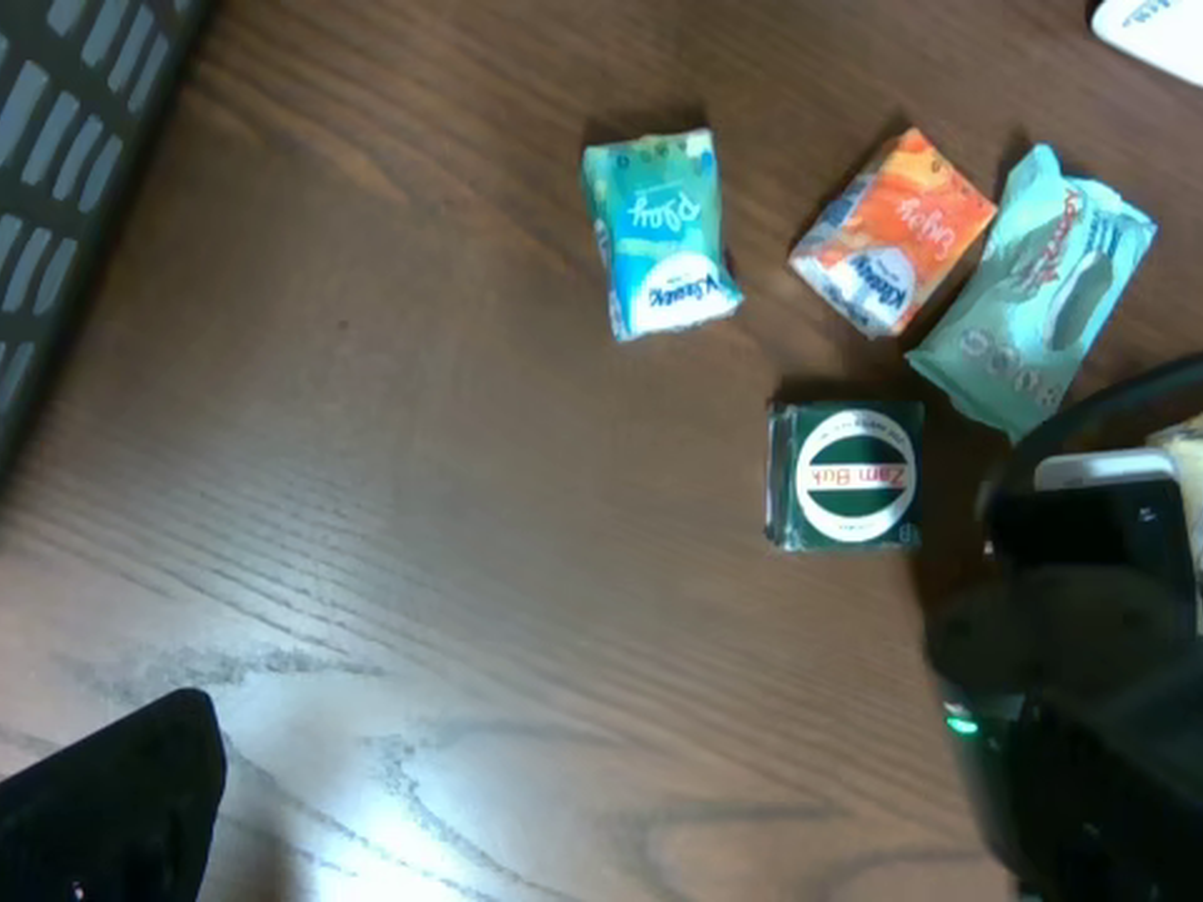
How wide does the hand have to open to take the teal packet at (1006,349)?
Answer:
5.4 cm
how long is the teal packet at (1006,349) actually, not in the image
Answer:
11.2 cm
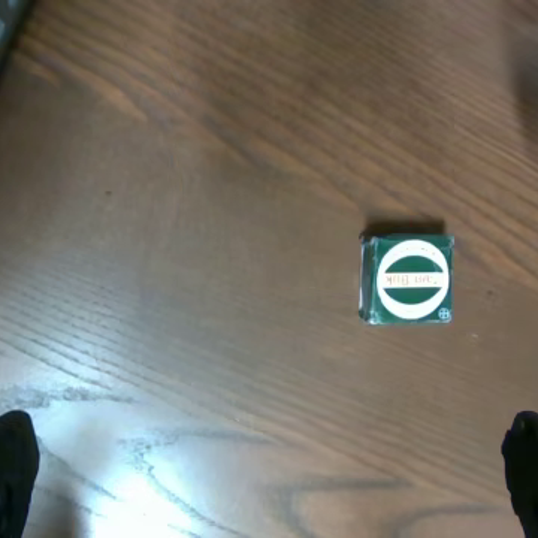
How wide does the hand have to open to take the small green box?
Answer:
6.6 cm
